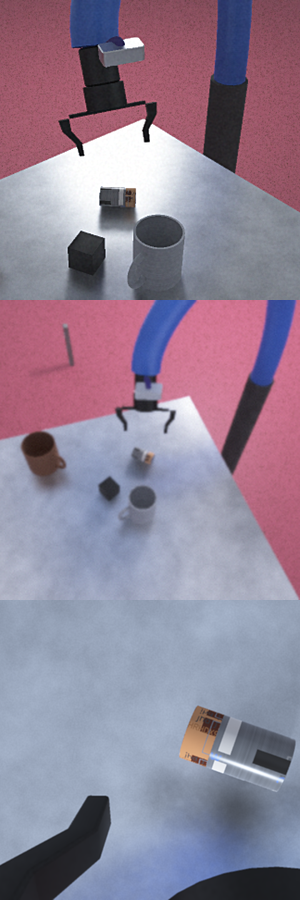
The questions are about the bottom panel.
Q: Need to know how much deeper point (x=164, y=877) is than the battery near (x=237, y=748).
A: 1.6 in
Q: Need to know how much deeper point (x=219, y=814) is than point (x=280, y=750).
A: 1.5 in
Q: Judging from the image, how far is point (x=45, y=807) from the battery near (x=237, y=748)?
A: 5.3 in
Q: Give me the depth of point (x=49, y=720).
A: 11.0 in
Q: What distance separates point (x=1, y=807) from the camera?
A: 11.2 in
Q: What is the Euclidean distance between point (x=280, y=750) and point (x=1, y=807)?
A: 7.3 in
